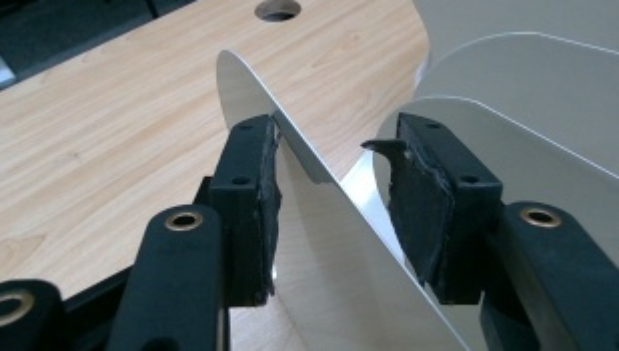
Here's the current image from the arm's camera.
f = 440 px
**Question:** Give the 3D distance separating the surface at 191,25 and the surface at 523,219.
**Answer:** Roughly 430 mm in a straight line.

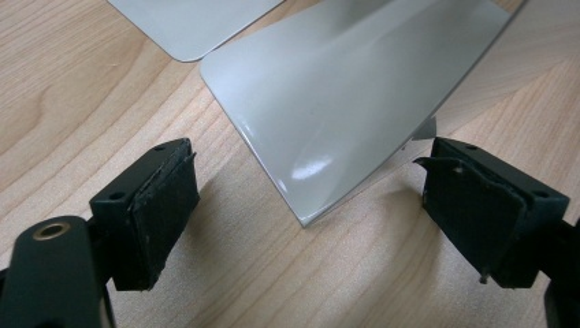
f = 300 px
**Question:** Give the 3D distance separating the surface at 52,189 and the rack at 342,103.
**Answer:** Roughly 107 mm in a straight line.

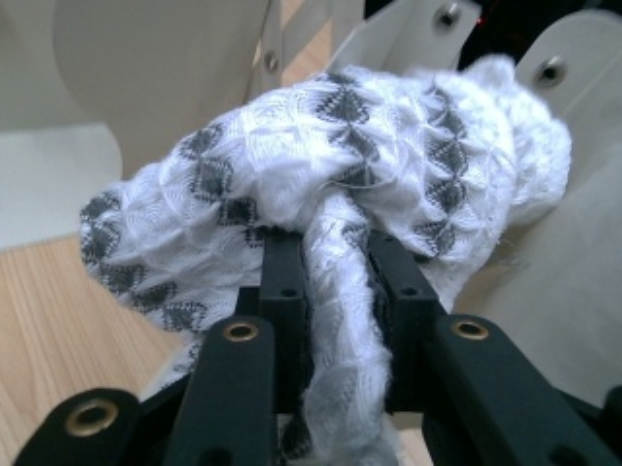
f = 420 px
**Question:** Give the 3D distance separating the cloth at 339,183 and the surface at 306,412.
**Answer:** Roughly 47 mm in a straight line.

